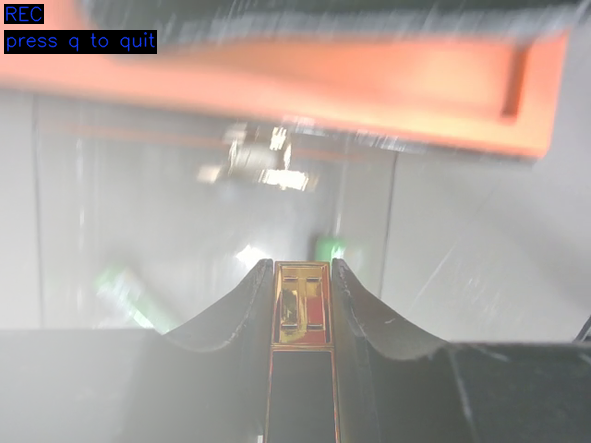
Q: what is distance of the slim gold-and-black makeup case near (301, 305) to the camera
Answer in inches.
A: 5 inches
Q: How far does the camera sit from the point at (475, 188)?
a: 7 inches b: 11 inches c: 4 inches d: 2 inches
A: b: 11 inches
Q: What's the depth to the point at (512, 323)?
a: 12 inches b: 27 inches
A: a: 12 inches
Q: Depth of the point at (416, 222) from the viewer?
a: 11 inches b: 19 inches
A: a: 11 inches
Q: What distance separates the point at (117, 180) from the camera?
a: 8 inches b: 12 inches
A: a: 8 inches
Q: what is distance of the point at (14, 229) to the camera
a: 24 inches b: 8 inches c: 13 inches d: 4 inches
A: b: 8 inches
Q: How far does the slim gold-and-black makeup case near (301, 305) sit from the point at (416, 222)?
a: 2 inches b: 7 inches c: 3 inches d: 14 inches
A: b: 7 inches
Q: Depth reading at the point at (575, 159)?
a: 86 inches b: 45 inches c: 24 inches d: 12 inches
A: d: 12 inches
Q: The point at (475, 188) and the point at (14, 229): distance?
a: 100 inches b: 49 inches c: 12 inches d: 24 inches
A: c: 12 inches
